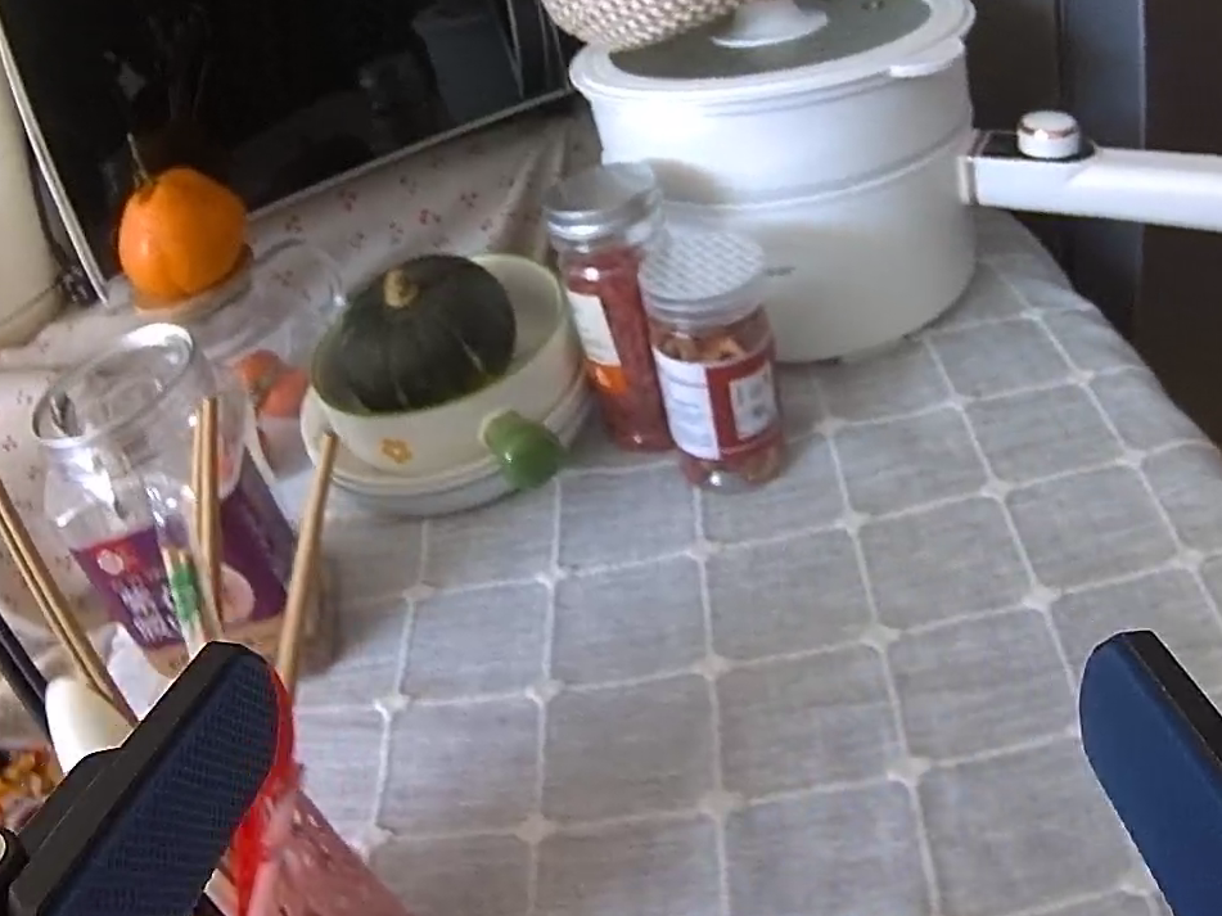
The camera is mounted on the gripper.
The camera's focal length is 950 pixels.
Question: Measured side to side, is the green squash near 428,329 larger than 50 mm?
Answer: yes

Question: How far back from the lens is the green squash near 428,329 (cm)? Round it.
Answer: Close to 48 cm.

